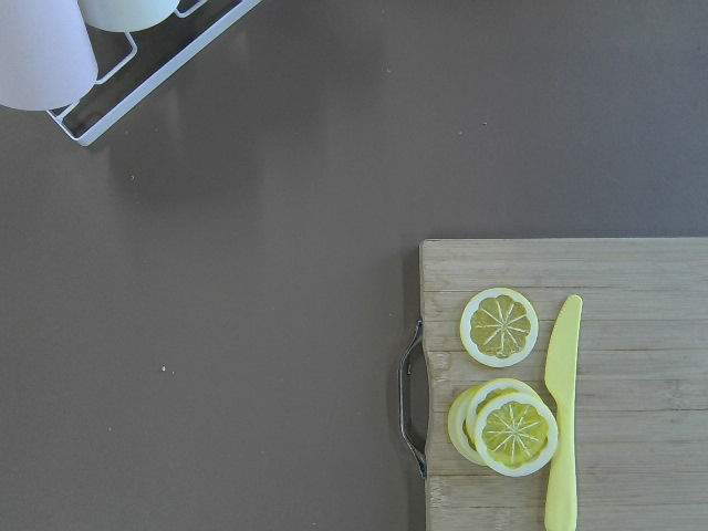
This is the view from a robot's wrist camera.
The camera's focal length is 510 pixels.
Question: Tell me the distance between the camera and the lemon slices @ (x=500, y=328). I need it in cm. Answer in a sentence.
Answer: In camera coordinates, the lemon slices @ (x=500, y=328) have a depth of 38.0 cm.

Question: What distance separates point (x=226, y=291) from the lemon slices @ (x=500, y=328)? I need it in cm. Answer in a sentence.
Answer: The actual distance between point (x=226, y=291) and the lemon slices @ (x=500, y=328) is close to 21.0 cm.

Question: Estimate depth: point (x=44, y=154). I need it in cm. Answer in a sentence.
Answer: The depth of point (x=44, y=154) is 41.0 cm.

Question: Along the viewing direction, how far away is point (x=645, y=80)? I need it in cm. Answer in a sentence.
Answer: The z-distance from the camera to point (x=645, y=80) is 42.8 cm.

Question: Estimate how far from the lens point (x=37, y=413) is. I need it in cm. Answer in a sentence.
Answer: By my estimate, point (x=37, y=413) is 38.5 cm from the camera.

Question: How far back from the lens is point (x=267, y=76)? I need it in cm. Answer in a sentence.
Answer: Along the camera's viewing axis, point (x=267, y=76) is 42.2 cm out.

